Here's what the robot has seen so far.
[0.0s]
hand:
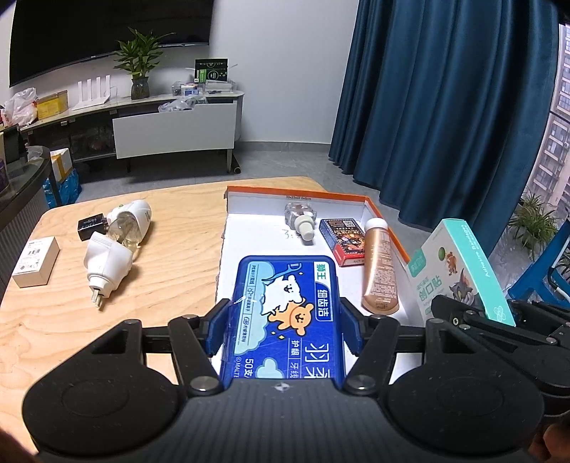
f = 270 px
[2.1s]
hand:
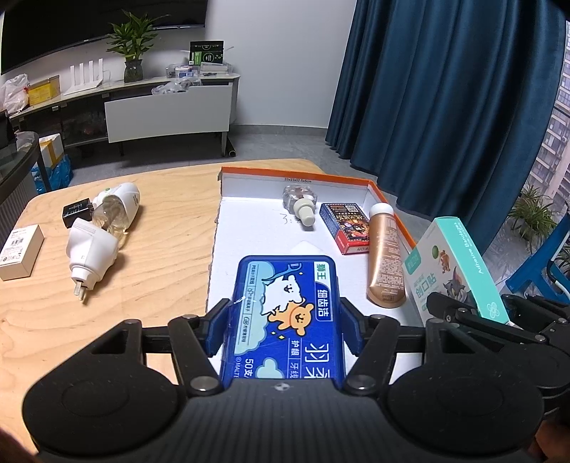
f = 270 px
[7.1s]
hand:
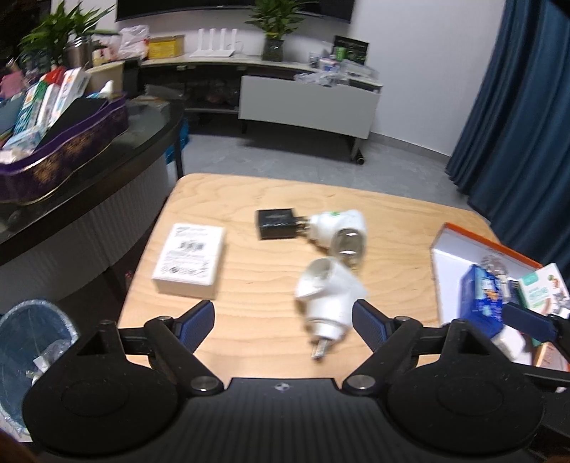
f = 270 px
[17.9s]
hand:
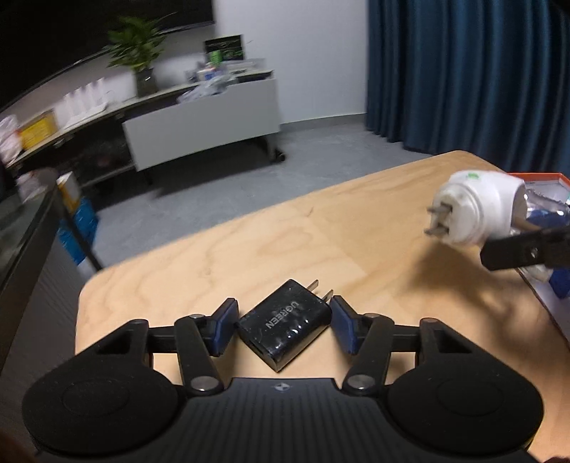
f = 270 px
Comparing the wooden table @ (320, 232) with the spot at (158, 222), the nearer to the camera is the wooden table @ (320, 232).
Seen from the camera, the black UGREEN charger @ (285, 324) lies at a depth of 5.4 inches.
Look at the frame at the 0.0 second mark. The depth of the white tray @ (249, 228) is 15.5 inches.
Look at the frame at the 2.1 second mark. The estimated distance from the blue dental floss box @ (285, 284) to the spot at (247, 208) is 9.6 inches.
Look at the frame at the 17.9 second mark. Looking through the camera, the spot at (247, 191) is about 42.0 inches away.
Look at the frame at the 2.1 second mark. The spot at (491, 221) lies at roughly 29.8 inches from the camera.
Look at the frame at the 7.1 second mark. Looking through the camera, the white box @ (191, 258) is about 9.7 inches away.
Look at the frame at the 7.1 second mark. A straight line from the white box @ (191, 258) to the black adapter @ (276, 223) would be 4.2 inches long.
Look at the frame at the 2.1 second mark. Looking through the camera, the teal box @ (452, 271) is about 6.5 inches away.
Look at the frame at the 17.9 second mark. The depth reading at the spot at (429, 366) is 2.4 inches.
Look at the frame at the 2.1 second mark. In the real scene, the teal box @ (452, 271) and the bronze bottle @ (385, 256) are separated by 4.9 inches, point to point.
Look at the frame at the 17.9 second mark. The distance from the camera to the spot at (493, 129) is 32.1 inches.
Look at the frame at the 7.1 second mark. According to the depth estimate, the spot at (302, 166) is 48.6 inches from the camera.
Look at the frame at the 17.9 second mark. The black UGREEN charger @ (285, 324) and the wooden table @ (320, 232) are 4.5 inches apart.
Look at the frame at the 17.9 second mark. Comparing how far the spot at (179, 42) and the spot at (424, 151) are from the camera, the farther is the spot at (424, 151).
